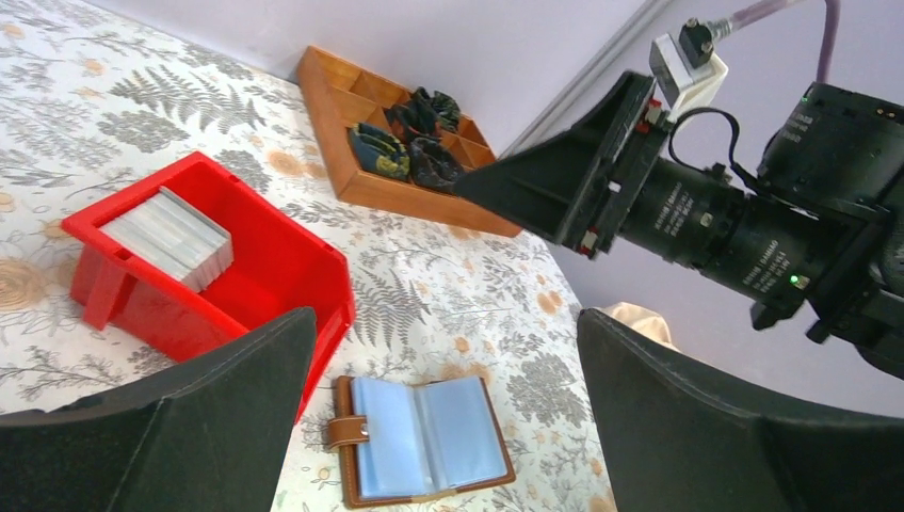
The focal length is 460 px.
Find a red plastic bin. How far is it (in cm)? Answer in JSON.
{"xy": [287, 274], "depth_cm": 38.6}
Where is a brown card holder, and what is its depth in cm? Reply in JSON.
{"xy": [346, 431], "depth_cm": 35.0}
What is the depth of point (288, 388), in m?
0.13
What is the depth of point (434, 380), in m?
0.47
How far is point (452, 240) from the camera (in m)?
0.66
